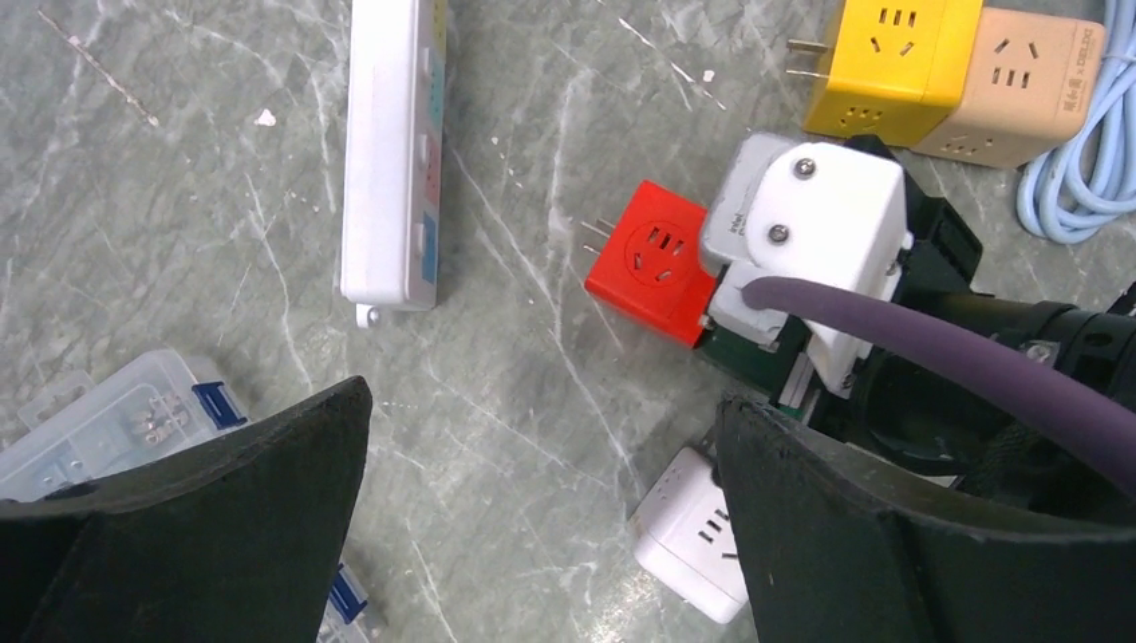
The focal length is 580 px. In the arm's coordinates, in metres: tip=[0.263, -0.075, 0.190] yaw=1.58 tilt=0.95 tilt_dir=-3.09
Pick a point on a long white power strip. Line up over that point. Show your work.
Long white power strip: pixel (395, 87)
Going straight down, the gripper lands at: (573, 377)
Error right in the picture: about -0.077 m
Error up in the picture: about 0.129 m
Picture right, in the arm's axes = (cos(yaw), sin(yaw)) = (cos(1.58), sin(1.58)) = (-0.009, 1.000)
Picture up, in the arm's axes = (-sin(yaw), cos(yaw)) = (-1.000, -0.009)
Move = error right * picture right + error up * picture up = -0.077 * (-0.009, 1.000) + 0.129 * (-1.000, -0.009) = (-0.128, -0.078) m
Goal = tip + move = (0.263, -0.075) + (-0.128, -0.078) = (0.135, -0.153) m
Length of the move = sqrt((-0.128)^2 + (-0.078)^2) = 0.150 m
Lined up before the move (within 0.02 m)? 0.150 >= 0.02, so no
